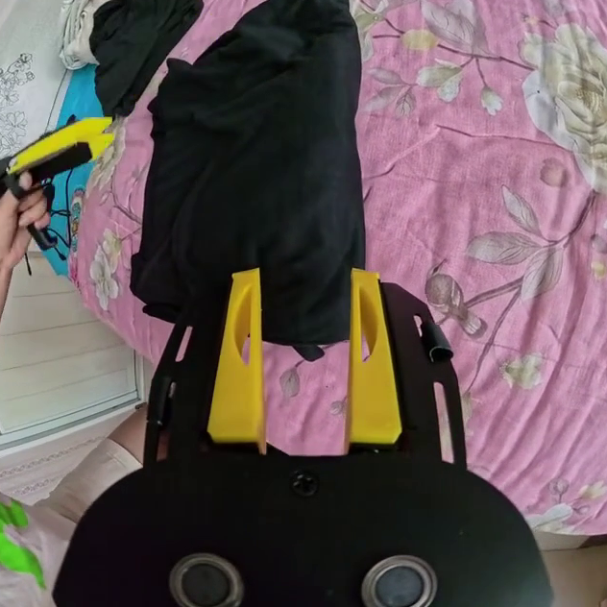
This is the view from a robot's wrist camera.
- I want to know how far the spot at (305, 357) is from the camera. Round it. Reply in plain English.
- 30 cm or so.
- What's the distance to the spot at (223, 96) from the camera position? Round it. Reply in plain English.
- About 29 cm from the camera.
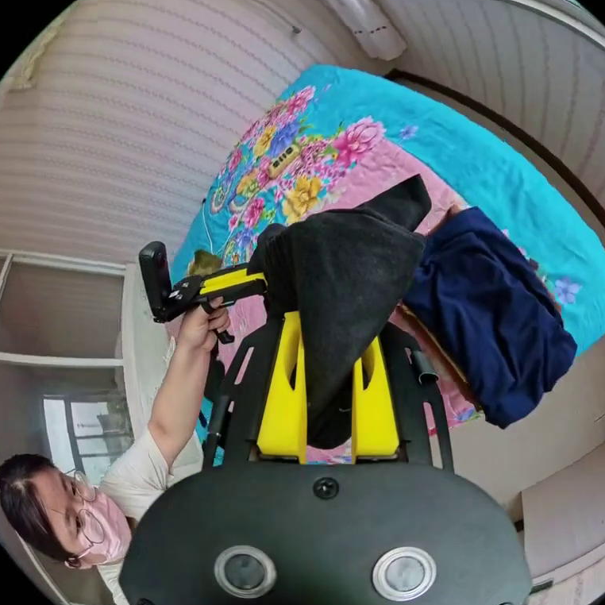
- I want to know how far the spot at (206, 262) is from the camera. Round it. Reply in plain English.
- 147 cm or so.
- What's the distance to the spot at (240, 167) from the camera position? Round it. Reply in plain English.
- About 133 cm from the camera.
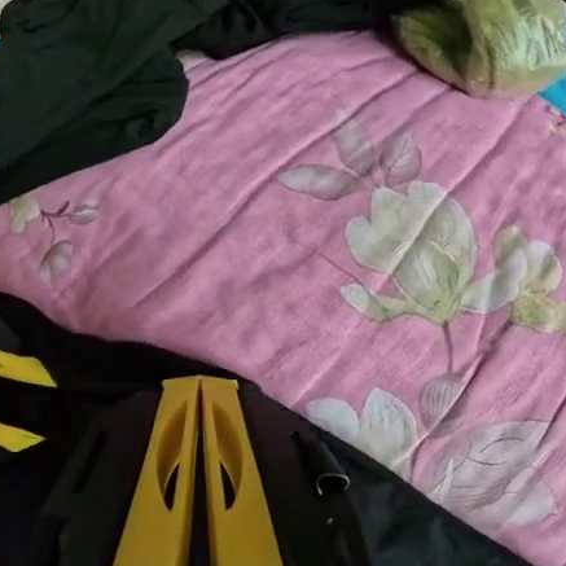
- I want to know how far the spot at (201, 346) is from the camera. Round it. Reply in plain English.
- 25 cm or so.
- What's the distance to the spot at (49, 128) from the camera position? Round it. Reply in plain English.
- About 34 cm from the camera.
